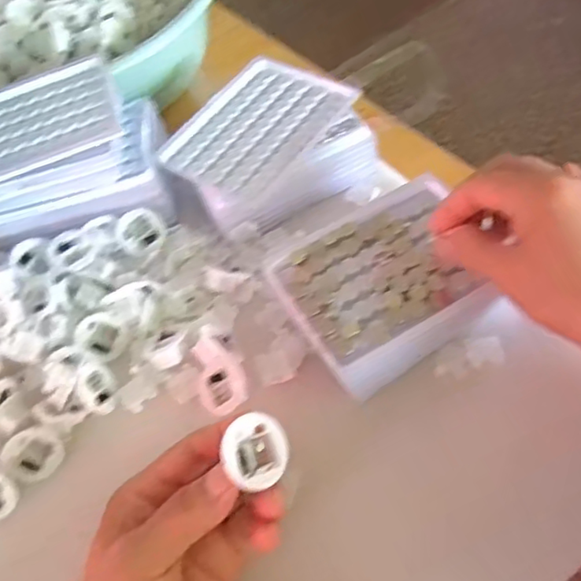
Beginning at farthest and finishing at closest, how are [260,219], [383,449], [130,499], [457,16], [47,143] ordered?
[457,16], [260,219], [47,143], [383,449], [130,499]

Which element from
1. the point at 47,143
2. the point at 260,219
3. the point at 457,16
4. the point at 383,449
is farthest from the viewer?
the point at 457,16

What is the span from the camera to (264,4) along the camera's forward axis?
7.541 ft

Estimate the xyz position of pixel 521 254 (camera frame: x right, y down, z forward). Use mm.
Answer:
(113, -17, 288)

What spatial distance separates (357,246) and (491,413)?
0.414 ft

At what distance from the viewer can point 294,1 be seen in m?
2.347

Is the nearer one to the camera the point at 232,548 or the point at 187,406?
the point at 232,548

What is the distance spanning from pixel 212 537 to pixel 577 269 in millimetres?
217

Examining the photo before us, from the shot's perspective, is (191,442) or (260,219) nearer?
(191,442)

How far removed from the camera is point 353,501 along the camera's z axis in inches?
12.57

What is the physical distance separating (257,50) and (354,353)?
387mm

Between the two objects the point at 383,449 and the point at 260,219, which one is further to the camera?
the point at 260,219

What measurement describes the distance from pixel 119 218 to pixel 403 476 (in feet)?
0.844

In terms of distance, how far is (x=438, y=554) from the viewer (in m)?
0.310

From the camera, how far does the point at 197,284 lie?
40.4 centimetres

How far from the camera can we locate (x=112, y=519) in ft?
0.900

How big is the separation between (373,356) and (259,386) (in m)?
0.077

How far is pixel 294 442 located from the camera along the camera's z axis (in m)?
0.331

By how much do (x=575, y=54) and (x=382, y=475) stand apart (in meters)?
1.806

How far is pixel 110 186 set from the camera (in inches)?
16.25

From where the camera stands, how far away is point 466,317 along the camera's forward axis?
33.5cm

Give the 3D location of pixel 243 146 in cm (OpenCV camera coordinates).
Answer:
(-3.4, -10.3, 42.2)

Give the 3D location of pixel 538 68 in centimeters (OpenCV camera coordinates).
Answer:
(74.5, -66.7, 176.6)
